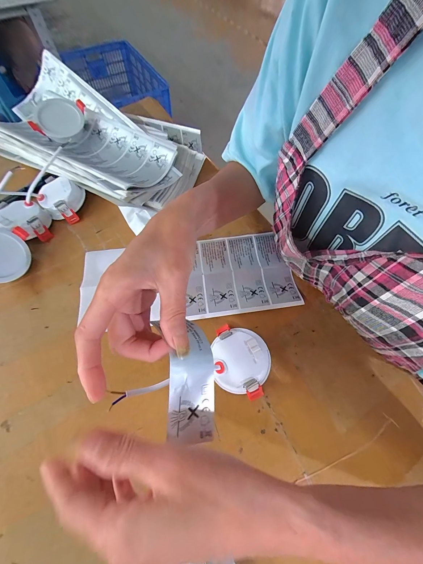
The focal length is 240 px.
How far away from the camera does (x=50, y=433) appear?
0.827 ft

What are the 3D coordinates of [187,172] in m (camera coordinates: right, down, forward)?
(-0.043, -0.195, 0.418)

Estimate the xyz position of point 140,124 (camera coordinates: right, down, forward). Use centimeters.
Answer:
(-12.8, -28.3, 42.3)

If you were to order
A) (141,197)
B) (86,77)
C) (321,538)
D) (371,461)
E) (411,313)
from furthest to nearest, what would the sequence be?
(86,77) > (141,197) > (371,461) > (411,313) > (321,538)

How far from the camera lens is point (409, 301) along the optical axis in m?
0.18

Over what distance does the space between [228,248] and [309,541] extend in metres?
0.30

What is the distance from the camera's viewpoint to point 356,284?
0.21 m

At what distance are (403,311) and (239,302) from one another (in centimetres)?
17.4

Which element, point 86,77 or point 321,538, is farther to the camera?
point 86,77

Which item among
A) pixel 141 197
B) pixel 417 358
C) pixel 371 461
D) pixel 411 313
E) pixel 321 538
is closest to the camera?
pixel 321 538

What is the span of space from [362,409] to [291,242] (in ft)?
0.70

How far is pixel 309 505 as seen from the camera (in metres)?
0.13

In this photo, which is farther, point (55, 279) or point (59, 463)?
point (55, 279)

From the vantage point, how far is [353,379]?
0.28 meters

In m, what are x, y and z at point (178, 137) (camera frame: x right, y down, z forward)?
(-0.060, -0.264, 0.431)

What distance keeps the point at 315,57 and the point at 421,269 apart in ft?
0.55

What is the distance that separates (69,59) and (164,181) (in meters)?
1.79

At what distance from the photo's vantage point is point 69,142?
393 millimetres

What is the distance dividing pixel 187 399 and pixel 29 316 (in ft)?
0.86

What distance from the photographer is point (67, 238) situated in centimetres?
37.0

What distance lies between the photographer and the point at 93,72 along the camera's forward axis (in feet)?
5.59

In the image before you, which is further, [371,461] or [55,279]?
[55,279]

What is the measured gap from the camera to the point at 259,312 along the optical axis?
312 millimetres
